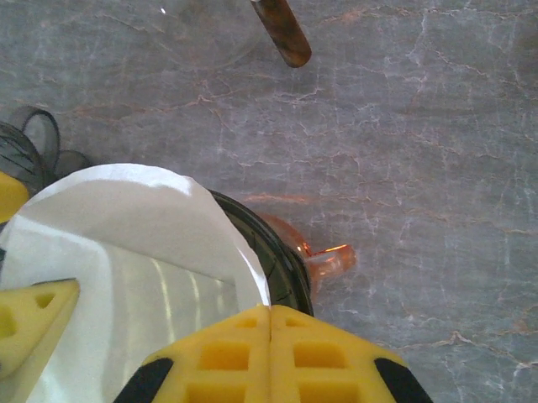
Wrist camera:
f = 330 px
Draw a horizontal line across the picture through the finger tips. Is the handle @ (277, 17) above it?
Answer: Yes.
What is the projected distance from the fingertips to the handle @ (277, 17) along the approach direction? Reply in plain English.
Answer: The handle @ (277, 17) is 0.182 m ahead.
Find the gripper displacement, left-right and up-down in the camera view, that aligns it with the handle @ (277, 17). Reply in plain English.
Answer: Move the gripper 0.003 m to the right and 0.086 m up.
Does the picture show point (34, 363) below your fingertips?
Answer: Yes.
